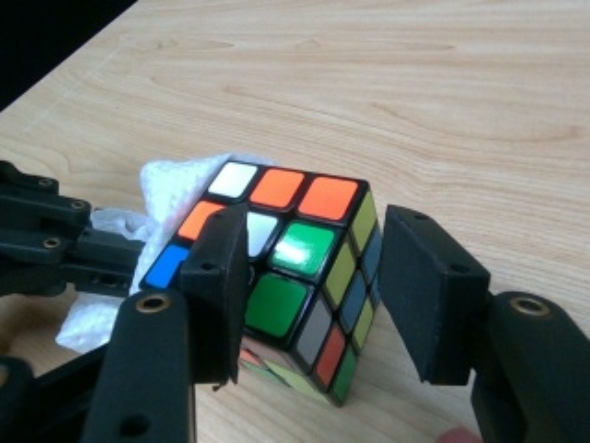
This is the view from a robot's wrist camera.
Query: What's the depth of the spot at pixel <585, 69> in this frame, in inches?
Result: 7.8 inches
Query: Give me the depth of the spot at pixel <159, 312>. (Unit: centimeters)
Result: 6.2 centimeters
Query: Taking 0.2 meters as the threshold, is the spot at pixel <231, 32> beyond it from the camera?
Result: Yes
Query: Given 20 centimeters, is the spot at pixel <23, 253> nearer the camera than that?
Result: Yes
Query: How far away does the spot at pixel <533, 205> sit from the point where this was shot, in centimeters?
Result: 16.2 centimeters
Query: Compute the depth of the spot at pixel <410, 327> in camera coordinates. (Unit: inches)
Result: 3.3 inches
